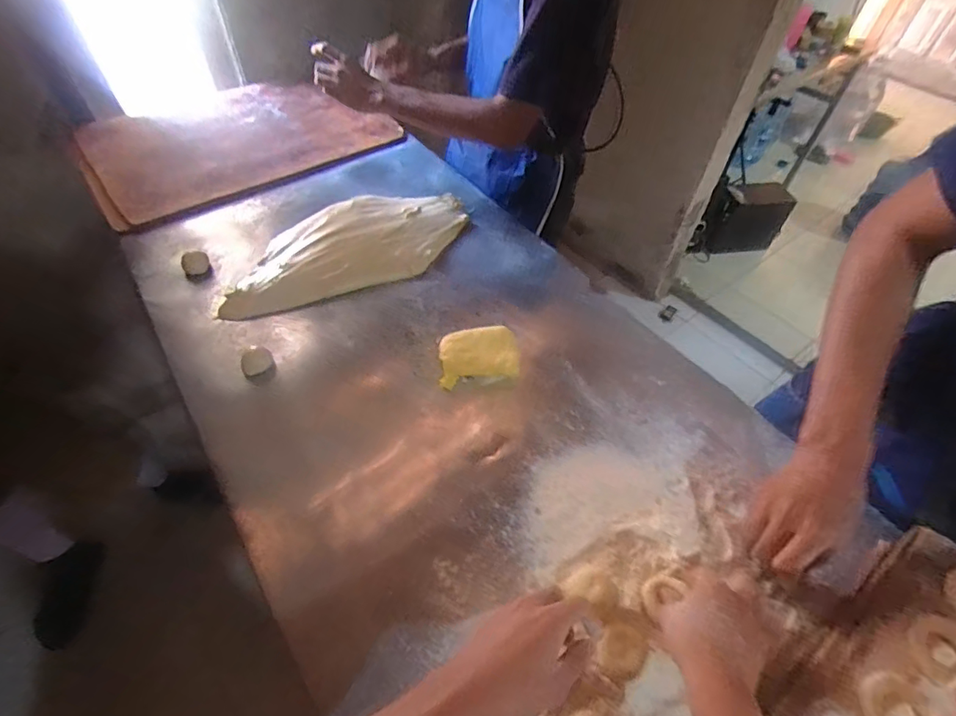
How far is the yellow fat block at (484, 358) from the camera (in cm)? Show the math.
Edge pixels: (438, 357), (519, 357)
Real size ≈ 11.7 cm
Size in pixels = 519 - 438 = 81 px
Focal length ≈ 490 px
Depth = focal length · real size / size in pixels = 490 · 11.7 / 81 = 70.8 cm
